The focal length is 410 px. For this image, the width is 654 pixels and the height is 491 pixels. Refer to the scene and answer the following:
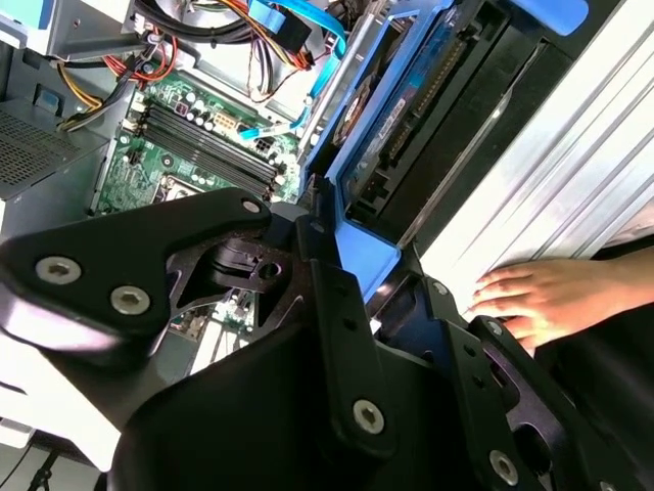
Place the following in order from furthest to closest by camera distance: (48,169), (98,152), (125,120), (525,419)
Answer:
(98,152), (125,120), (48,169), (525,419)

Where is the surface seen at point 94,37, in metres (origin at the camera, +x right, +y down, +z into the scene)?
(-0.153, -0.136, 0.264)

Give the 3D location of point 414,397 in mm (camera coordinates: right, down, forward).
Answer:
(18, 31, 82)

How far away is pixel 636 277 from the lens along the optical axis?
434 mm

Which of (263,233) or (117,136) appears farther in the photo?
(117,136)

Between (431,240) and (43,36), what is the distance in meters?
0.25

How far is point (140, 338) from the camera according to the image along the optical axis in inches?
2.45

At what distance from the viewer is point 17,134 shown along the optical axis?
0.33m

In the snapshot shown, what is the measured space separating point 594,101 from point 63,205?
513 mm

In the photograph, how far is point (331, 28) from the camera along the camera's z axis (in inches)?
10.46

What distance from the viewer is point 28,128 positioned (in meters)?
0.35

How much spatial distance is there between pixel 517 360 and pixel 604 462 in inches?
1.10

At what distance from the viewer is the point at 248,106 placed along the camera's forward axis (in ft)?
1.25

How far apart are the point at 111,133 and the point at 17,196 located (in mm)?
139

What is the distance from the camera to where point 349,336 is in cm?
7.9

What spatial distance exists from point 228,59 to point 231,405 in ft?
1.20

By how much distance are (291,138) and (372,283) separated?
0.904 feet

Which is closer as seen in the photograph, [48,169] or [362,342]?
[362,342]

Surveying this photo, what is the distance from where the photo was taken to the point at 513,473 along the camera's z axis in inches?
2.70

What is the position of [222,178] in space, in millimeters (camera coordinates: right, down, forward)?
(-104, -65, 407)

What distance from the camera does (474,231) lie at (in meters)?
0.46

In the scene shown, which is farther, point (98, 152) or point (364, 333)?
point (98, 152)

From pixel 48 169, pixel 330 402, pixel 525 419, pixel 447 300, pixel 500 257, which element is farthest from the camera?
pixel 500 257
